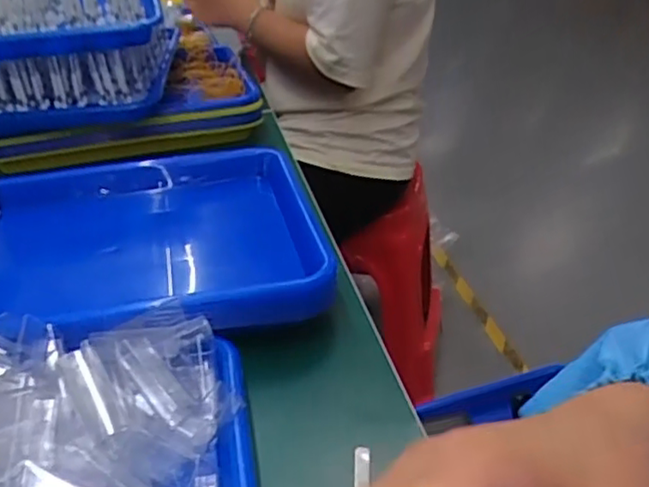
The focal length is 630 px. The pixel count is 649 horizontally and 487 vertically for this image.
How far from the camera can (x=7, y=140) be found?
71.9cm

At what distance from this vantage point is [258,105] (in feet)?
2.722

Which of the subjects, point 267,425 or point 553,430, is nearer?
point 553,430

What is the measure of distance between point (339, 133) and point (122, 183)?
58.1 centimetres

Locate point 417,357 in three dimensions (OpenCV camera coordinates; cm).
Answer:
(21.1, 26.1, 145.5)

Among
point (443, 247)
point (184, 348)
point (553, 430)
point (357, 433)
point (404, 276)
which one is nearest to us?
point (553, 430)

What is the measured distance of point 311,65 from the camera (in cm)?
115.2

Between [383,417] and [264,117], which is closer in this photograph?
[383,417]

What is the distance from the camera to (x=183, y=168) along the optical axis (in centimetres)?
64.7

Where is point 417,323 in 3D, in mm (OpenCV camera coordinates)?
(208, 178, 1417)

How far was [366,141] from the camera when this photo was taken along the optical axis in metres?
1.142

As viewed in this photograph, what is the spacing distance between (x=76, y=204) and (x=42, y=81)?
19.2 cm

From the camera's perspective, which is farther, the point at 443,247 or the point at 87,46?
the point at 443,247

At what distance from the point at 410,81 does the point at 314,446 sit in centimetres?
80.7

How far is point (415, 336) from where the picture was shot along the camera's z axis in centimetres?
143.4

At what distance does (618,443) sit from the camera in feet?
0.709

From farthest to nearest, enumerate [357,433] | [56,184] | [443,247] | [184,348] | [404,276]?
[443,247], [404,276], [56,184], [357,433], [184,348]

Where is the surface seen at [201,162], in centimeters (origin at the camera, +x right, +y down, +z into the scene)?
(-12.8, -8.4, 65.4)

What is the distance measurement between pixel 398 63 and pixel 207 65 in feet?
1.045

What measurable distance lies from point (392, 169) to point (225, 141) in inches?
17.07

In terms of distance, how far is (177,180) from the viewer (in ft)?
2.107

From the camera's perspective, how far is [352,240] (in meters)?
1.215
